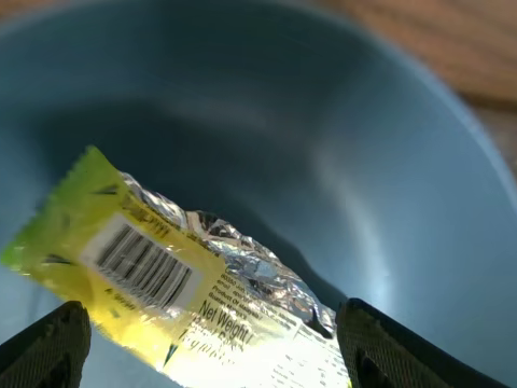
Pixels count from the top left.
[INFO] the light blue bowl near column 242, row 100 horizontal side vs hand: right
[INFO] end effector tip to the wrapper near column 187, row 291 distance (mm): 10
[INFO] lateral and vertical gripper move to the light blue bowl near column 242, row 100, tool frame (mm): right: 13, then up: 46
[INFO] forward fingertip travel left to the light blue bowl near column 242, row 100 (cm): 6
